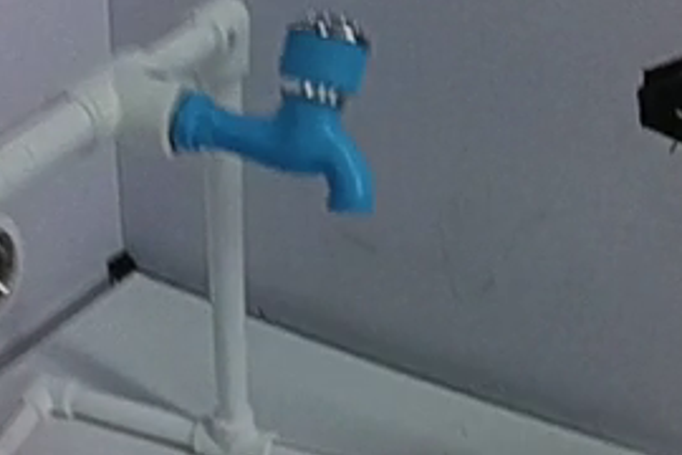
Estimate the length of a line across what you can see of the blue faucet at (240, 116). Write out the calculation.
Actual size ≈ 7.5 cm
Opposite edges: (172, 119), (338, 113)
Size in the image = √((338 - 172)² + (119 - 113)²) = 166 px
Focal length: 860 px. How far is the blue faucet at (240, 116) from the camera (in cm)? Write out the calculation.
Depth = focal length × actual size / size in the image = 860 × 7.5 / 166 = 38.9 cm
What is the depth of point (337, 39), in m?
0.37
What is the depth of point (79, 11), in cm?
78.3
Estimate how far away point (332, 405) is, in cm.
76.7
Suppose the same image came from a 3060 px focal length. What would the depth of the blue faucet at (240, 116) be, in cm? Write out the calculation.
Depth = focal length × actual size / size in the image = 3060 × 7.5 / 166 = 138.3 cm
